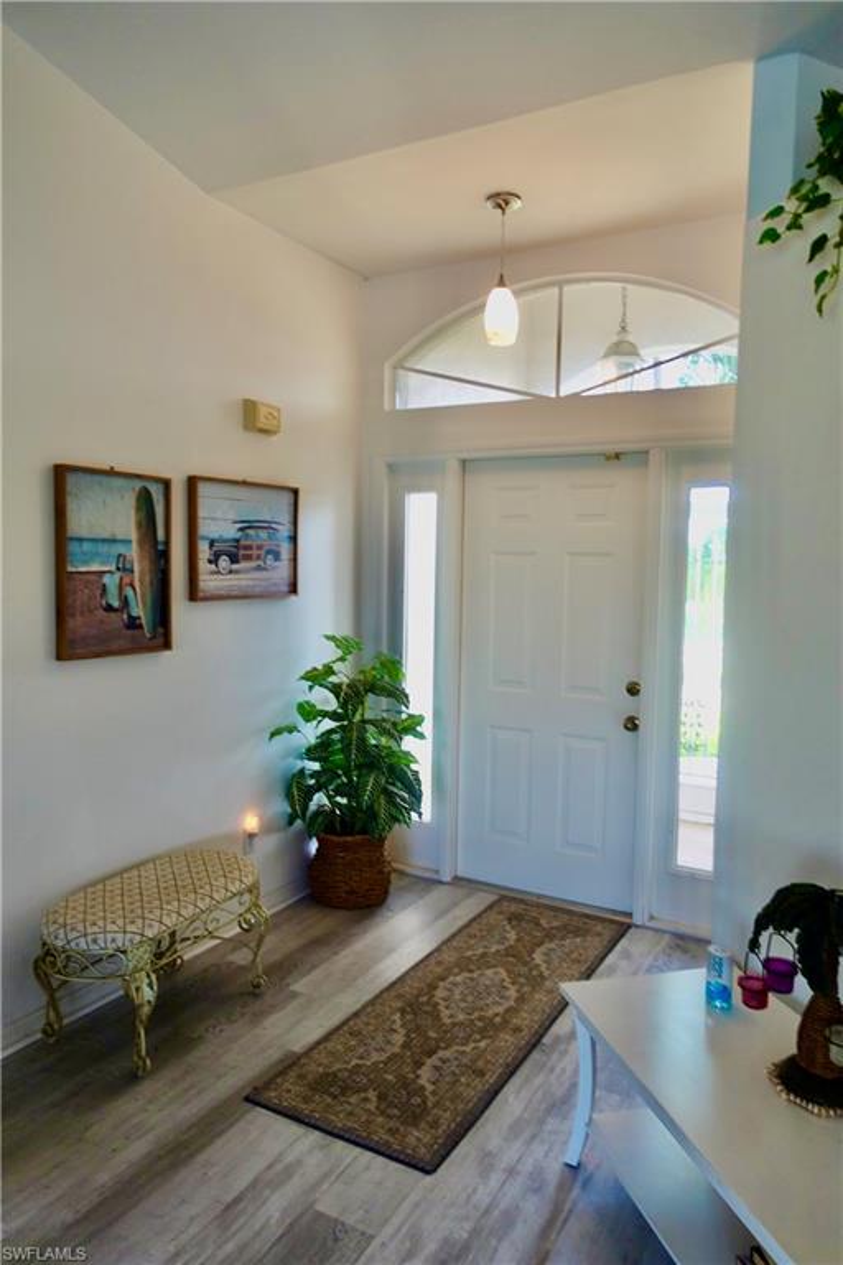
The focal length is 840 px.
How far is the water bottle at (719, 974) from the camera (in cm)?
211.1
